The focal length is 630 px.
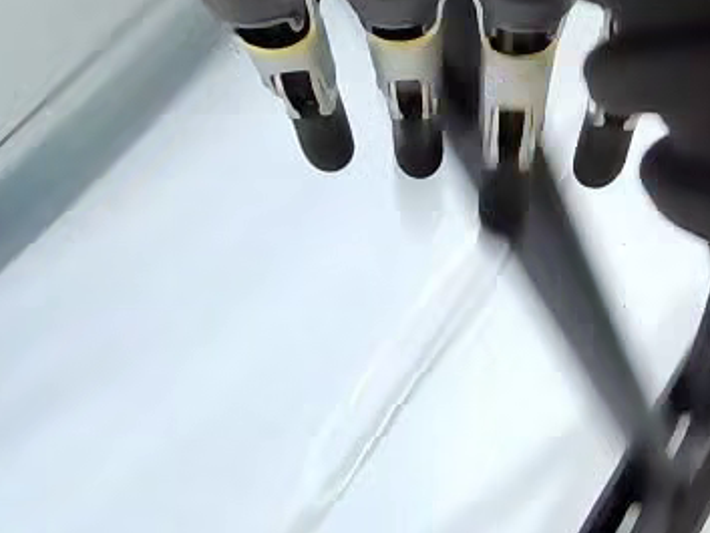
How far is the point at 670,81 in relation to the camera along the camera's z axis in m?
0.06

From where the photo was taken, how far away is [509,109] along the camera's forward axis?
0.14 metres

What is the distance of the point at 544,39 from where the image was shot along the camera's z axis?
125 millimetres

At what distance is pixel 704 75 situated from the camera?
55 mm

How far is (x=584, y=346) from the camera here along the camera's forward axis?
0.18 meters

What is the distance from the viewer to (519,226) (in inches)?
6.25

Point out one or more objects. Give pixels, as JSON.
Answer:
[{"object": "pale tray", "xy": [192, 435]}]

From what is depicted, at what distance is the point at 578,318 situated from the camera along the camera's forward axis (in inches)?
7.07
